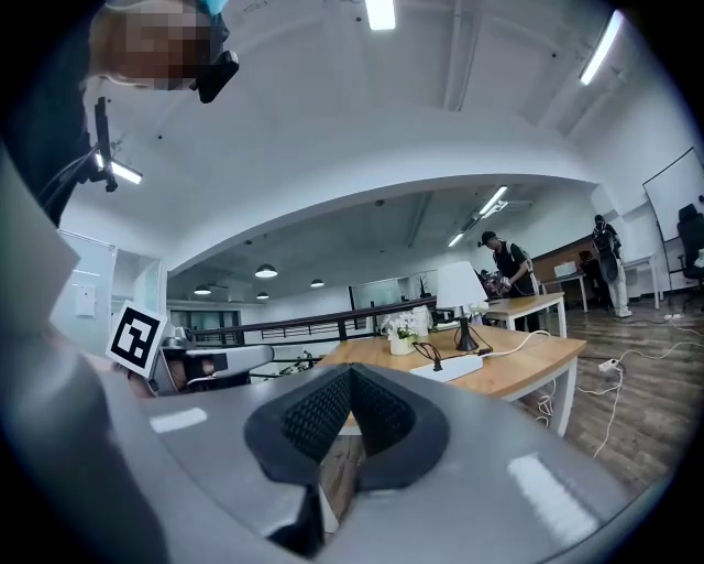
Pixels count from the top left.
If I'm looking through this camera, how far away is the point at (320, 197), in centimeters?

Roughly 159.8 centimeters.

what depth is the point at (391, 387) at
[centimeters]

Roughly 7.6 centimeters.

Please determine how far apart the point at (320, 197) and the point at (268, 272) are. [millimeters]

Roughly 2436 millimeters.

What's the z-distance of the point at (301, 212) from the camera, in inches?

Roughly 64.9 inches.

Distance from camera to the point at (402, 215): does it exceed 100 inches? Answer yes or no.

Yes.

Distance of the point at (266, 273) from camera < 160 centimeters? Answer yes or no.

No.

